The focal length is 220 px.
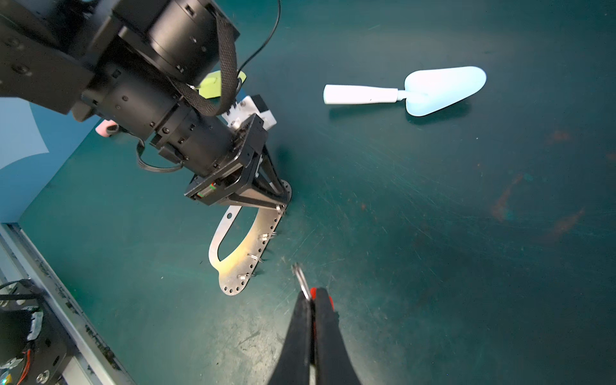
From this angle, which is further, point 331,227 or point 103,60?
point 331,227

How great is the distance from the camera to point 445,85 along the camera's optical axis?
28.0cm

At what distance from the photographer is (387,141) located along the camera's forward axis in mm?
288

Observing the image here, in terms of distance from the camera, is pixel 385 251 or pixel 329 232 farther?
pixel 329 232

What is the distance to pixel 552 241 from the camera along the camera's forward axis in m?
0.199

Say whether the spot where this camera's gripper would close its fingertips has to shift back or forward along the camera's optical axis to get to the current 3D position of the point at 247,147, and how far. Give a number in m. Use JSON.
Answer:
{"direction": "forward", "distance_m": 0.099}

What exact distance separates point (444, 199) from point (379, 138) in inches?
4.13

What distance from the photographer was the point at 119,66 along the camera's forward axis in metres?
0.155

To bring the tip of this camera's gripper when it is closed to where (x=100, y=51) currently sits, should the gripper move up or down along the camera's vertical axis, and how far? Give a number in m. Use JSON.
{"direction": "up", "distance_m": 0.124}

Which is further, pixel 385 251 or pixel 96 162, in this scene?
pixel 96 162

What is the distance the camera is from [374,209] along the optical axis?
0.842 ft

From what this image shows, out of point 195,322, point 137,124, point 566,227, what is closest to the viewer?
point 137,124

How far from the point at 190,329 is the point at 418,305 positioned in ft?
0.859

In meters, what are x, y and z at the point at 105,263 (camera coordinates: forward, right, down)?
(0.341, -0.324, 0.130)

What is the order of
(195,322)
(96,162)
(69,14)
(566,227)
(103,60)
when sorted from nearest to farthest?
(69,14), (103,60), (566,227), (195,322), (96,162)

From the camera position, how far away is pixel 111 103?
0.159 m

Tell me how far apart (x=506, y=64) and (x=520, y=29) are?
0.064 meters

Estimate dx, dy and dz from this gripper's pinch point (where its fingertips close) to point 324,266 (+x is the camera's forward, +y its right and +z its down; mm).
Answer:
(153, 18, 46)

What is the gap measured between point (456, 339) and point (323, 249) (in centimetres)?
14.1

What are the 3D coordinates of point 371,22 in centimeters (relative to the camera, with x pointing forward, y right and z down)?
(39.4, 11.2, -26.2)

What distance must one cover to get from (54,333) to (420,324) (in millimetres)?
480

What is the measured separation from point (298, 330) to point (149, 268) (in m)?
0.346

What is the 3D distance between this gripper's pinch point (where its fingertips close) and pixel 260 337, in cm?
19.0

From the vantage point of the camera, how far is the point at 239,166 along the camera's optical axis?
19.3cm

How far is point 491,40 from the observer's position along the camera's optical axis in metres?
0.305

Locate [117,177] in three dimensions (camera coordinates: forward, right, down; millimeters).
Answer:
(420, -375, 3)

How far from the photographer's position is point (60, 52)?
12.5 centimetres
